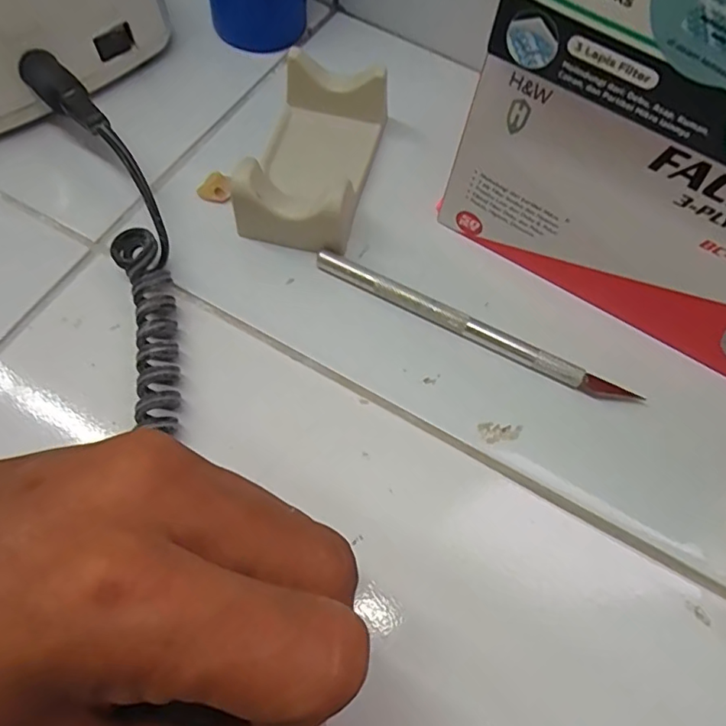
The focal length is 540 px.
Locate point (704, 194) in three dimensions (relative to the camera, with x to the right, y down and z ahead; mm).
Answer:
(104, -51, 165)

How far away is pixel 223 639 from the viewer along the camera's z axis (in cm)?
9.9

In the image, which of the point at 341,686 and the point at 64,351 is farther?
the point at 64,351

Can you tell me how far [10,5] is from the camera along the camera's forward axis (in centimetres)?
20.6

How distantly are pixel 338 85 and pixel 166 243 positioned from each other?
104 millimetres

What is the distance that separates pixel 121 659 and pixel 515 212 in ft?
0.629

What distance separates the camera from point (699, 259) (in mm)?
229

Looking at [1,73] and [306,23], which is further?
[306,23]

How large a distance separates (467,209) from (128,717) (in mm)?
205

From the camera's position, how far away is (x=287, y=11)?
10.83 inches

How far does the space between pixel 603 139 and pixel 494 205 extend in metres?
0.045

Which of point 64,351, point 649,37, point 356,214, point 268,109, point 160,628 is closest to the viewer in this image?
point 160,628

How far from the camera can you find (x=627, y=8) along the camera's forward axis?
13.1 centimetres

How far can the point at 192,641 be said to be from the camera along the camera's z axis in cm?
9.6

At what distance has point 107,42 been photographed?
0.787ft

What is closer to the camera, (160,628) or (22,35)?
(160,628)

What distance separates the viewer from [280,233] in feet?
0.706

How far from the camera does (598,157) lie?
0.680ft

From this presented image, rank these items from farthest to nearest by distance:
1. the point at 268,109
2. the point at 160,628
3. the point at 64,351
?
the point at 268,109, the point at 64,351, the point at 160,628

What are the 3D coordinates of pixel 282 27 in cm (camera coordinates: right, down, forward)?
(-4.2, -17.3, 27.9)

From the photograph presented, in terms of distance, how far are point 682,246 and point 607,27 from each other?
121mm

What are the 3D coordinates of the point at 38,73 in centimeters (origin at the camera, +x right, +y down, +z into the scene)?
(-13.2, -11.8, 22.0)

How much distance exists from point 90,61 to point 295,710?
0.869 feet
